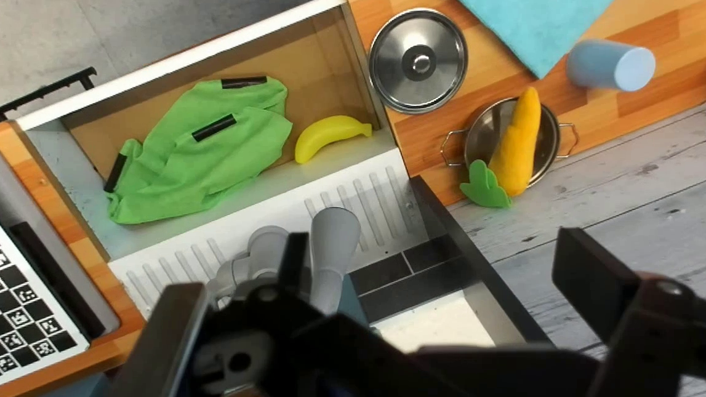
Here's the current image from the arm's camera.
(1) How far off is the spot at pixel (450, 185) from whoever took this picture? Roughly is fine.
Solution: ~473mm
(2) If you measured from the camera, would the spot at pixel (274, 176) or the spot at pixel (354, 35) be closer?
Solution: the spot at pixel (354, 35)
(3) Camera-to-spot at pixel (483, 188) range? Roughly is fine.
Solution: ~436mm
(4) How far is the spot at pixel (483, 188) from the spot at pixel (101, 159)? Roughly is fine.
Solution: ~414mm
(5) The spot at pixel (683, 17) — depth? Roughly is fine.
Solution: ~432mm
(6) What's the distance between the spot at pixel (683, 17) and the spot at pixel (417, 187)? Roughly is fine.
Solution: ~304mm
